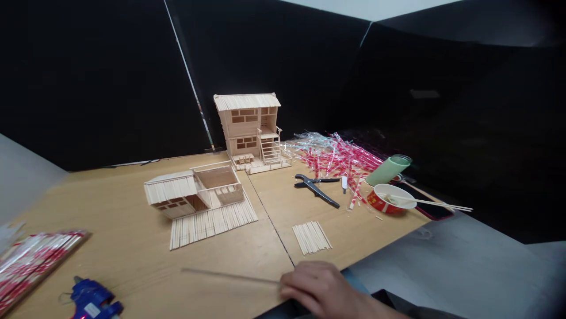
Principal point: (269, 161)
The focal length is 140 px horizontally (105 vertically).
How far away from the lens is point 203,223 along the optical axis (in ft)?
1.226

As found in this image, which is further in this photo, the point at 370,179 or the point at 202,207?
the point at 370,179

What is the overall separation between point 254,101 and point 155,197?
445 mm

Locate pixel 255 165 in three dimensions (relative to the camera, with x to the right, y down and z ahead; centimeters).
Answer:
(-6.1, 2.5, 59.3)

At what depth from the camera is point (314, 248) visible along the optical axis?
13.07 inches

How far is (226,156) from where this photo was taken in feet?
2.162

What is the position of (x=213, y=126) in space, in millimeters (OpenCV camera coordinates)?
(-234, -190, 572)

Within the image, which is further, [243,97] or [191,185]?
[243,97]

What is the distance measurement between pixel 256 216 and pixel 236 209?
66mm

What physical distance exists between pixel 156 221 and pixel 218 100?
1.578 ft

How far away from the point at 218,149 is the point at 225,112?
0.283 metres

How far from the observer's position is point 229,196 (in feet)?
1.301

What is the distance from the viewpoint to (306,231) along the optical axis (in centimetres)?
36.8

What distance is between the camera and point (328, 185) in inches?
20.14

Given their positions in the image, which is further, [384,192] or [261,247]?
[384,192]

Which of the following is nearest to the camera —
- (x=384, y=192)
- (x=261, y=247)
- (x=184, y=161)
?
(x=261, y=247)

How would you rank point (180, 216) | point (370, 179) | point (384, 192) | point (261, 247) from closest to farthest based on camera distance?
point (261, 247)
point (180, 216)
point (384, 192)
point (370, 179)

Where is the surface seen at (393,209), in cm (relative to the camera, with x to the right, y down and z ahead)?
(36.0, 18.5, 40.7)

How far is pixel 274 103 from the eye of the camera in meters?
0.483

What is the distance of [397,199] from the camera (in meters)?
0.419

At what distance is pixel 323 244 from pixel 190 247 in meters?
0.319

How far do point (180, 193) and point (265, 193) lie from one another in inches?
9.68

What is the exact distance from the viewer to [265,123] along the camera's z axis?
62.6cm
